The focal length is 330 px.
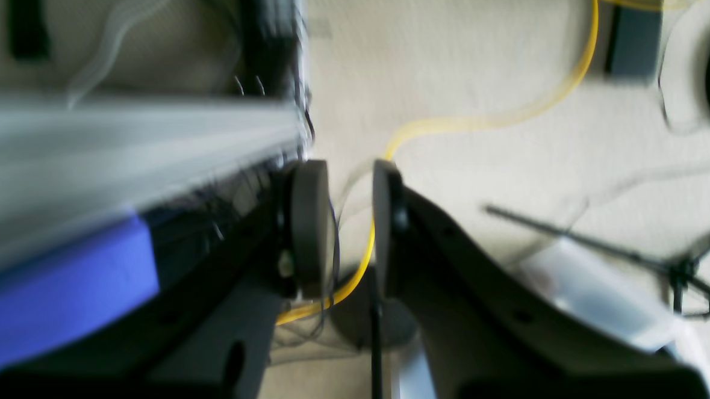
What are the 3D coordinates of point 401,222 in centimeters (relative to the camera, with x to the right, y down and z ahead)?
(1.3, 0.6, 8.9)

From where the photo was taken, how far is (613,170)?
51.2 cm

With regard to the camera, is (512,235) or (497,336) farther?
(512,235)

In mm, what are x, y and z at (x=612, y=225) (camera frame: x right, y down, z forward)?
(410, 42, 532)

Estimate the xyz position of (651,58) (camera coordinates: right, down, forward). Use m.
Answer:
(0.414, -0.198, 0.465)

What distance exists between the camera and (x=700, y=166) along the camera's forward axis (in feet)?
1.661

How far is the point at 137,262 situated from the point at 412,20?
0.453 metres

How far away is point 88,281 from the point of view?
0.481 feet

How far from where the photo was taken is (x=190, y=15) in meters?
0.471

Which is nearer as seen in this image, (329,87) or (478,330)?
(478,330)

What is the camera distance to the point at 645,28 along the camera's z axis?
0.455 metres

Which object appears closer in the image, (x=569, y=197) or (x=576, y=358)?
(x=576, y=358)

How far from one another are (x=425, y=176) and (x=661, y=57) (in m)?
0.363

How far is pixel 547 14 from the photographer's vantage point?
1.507 feet

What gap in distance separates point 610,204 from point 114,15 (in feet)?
2.646

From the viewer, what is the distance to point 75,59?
1.607ft

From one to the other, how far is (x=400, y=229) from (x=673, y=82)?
61.3 cm

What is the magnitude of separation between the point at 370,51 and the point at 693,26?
44.2 cm

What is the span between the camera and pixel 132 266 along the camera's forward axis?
0.168m

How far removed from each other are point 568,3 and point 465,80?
0.541ft

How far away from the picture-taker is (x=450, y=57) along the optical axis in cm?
47.7
